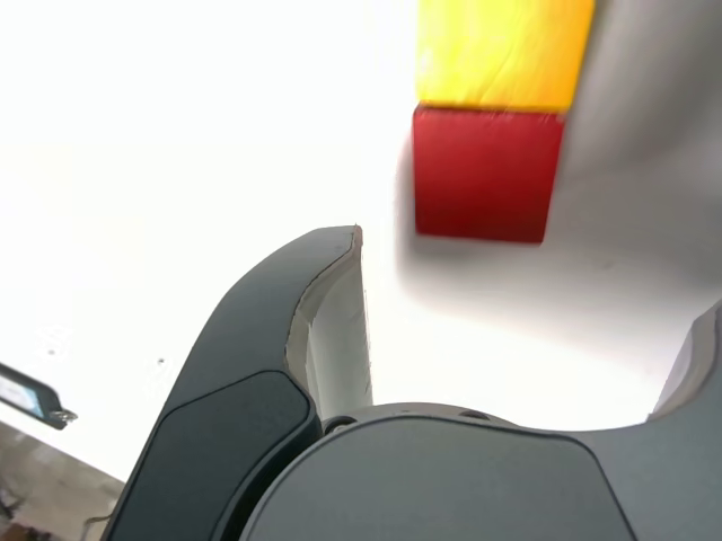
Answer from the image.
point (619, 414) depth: 20.8 cm
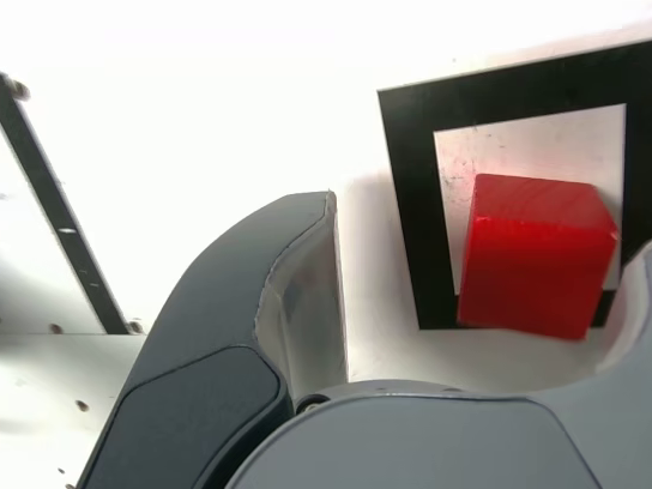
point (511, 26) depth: 14.8 cm
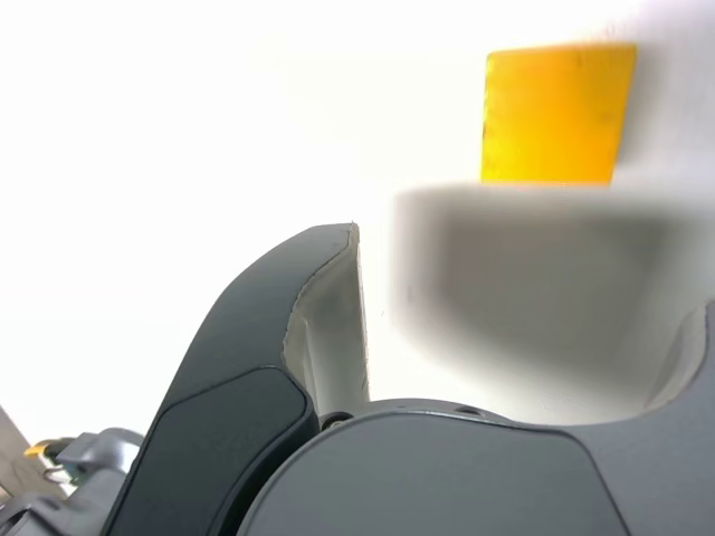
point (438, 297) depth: 22.2 cm
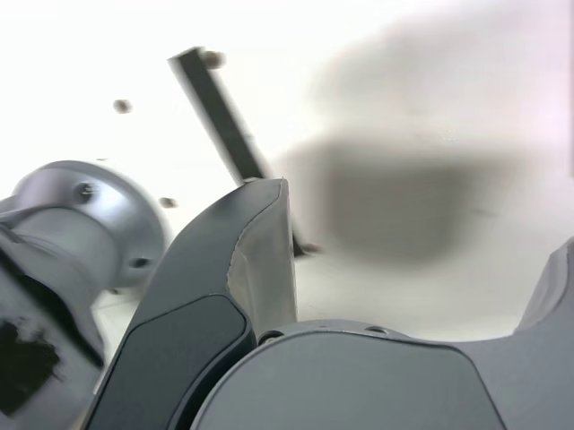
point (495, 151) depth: 19.7 cm
